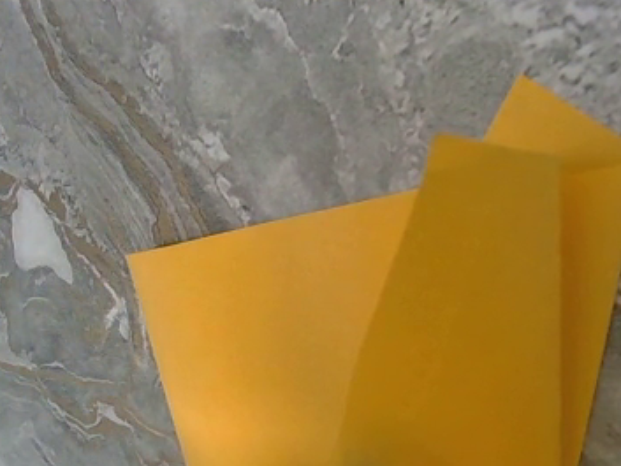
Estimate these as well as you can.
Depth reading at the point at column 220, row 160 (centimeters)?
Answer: 9.7 centimetres
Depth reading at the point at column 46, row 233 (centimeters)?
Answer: 13.4 centimetres
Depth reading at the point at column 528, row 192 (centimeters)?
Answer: 6.6 centimetres
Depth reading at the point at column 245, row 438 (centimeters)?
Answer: 10.4 centimetres
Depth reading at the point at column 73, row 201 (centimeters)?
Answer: 12.5 centimetres
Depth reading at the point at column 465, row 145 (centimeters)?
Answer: 7.0 centimetres
